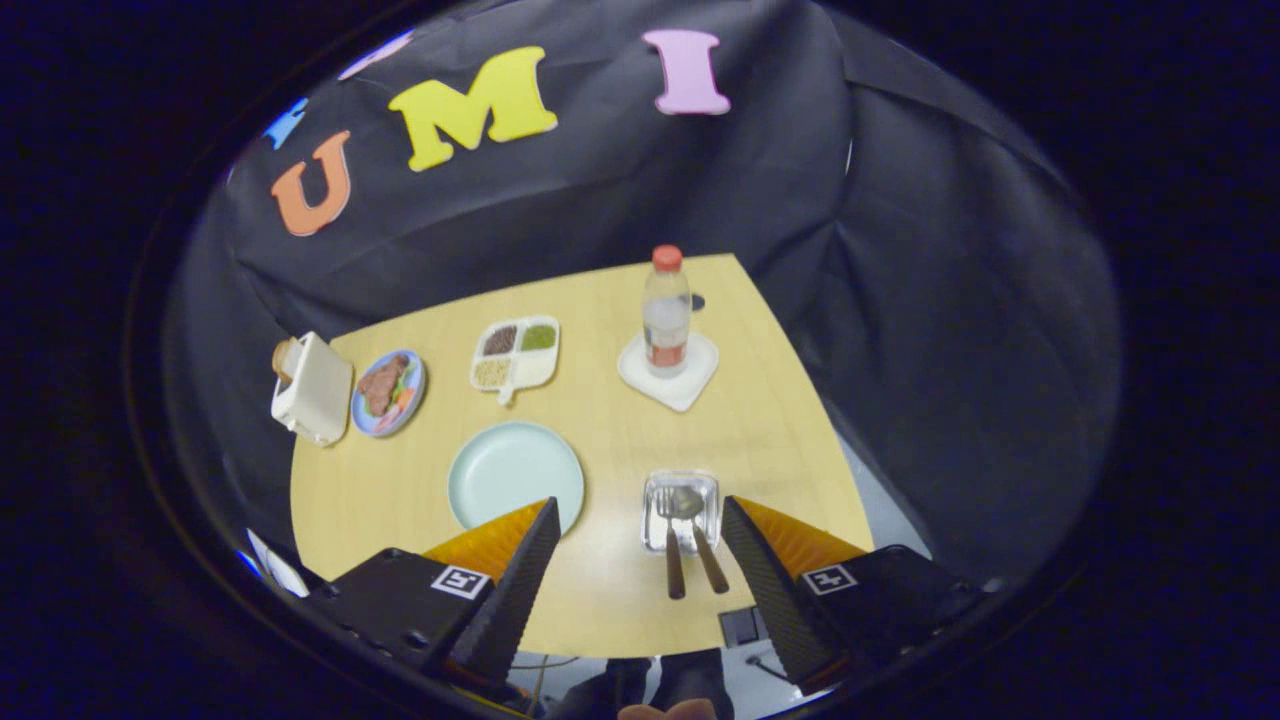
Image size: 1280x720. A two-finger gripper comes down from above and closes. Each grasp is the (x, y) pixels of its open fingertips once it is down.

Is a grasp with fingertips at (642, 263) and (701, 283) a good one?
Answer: Yes

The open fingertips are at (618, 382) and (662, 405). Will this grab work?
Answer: No

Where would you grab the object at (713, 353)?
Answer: [[641, 270], [689, 270]]

